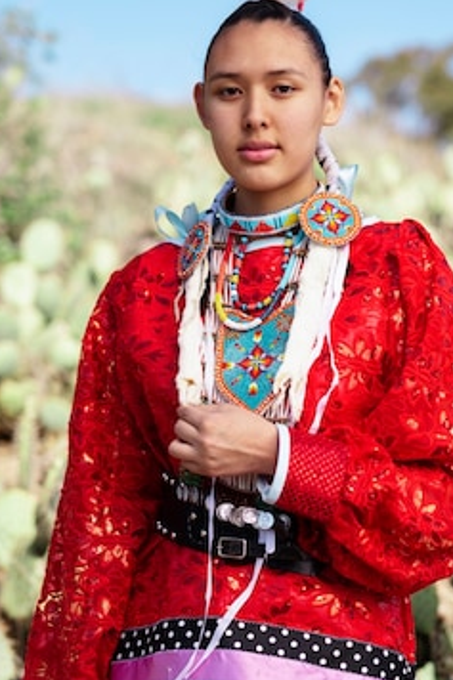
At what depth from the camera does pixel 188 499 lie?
1.56 metres

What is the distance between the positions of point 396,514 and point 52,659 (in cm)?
51

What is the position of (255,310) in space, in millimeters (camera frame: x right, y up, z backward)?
(34, 35, -1590)

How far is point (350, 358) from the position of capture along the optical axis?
153cm

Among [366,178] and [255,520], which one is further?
[366,178]

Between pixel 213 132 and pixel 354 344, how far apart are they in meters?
0.31

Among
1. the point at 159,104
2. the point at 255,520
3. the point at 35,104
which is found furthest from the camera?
the point at 159,104

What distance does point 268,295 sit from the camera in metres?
1.59

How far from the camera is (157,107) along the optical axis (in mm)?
18109

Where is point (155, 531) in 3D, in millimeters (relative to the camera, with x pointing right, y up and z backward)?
(-86, -233, -1635)

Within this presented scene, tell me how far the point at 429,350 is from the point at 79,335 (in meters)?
3.98

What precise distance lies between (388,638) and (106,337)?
1.74 feet

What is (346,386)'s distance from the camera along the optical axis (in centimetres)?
152

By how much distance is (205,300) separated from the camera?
161 centimetres

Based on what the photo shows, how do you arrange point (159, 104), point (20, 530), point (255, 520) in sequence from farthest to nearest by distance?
point (159, 104) → point (20, 530) → point (255, 520)

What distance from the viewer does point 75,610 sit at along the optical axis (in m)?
1.62

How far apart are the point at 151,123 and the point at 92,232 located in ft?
30.8

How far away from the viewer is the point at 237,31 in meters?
1.60

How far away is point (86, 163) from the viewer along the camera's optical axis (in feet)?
30.6

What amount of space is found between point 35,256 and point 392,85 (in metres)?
17.7

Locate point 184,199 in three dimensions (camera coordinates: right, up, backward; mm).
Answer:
(-206, 692, -6656)

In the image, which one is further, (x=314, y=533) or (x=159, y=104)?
(x=159, y=104)

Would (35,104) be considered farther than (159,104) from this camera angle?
No
